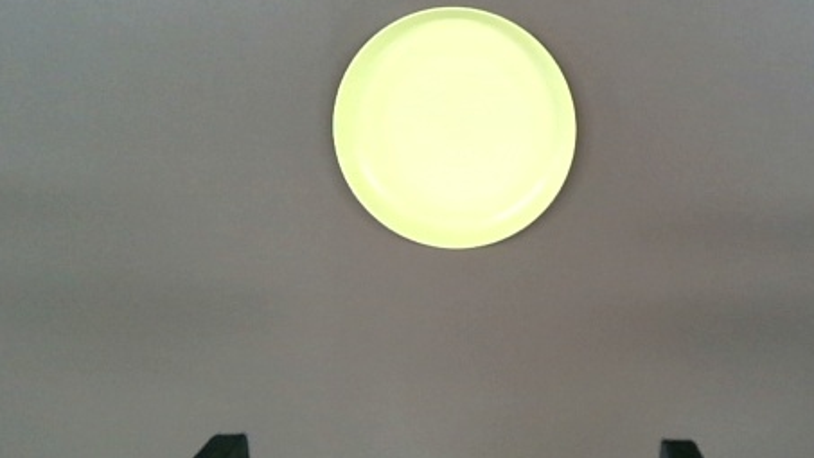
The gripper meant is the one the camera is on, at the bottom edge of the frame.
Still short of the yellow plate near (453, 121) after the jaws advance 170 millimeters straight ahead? yes
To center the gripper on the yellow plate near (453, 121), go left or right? Confirmed: left.
